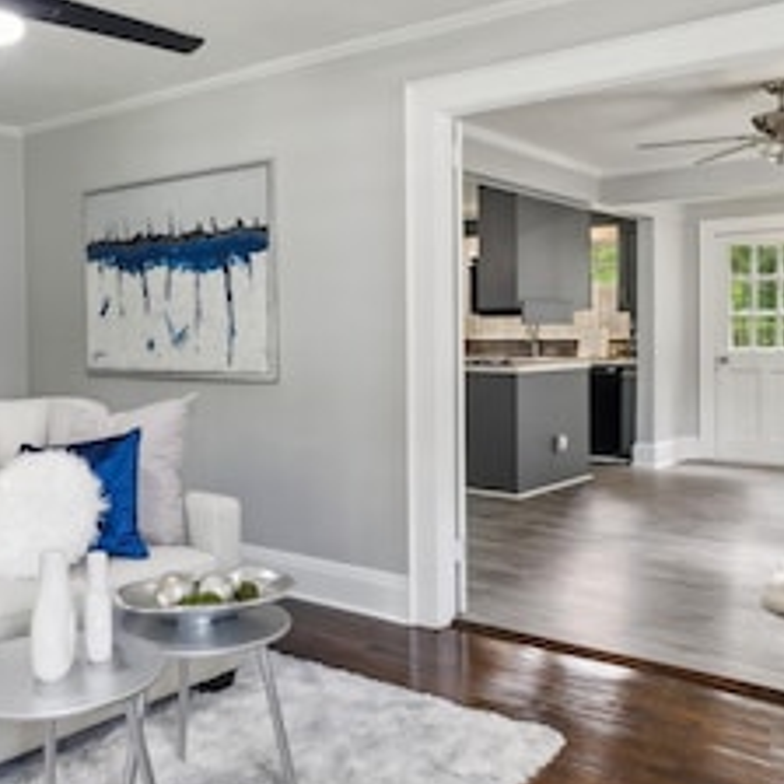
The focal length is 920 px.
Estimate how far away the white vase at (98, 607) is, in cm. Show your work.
Edges: (98, 549), (98, 666)
Physical span ≈ 25.6 cm
Span in pixels = 666 - 549 = 117 px
Distance from the camera = focal length * physical span / span in pixels = 920 * 25.6 / 117 = 201.3 cm
